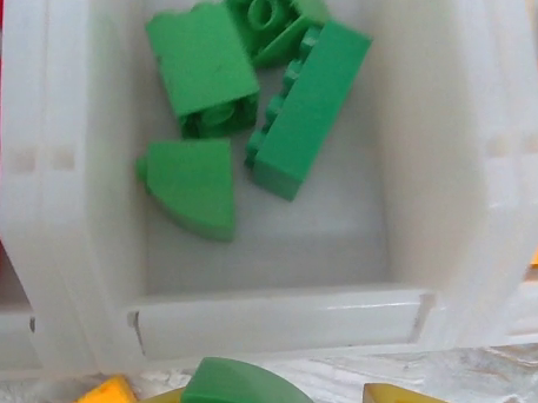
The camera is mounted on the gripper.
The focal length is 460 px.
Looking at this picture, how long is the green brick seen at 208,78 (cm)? That's around 4.6 centimetres.
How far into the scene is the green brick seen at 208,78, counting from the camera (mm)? Around 165 millimetres.
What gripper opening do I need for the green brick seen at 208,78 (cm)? Maybe 3.1 centimetres.
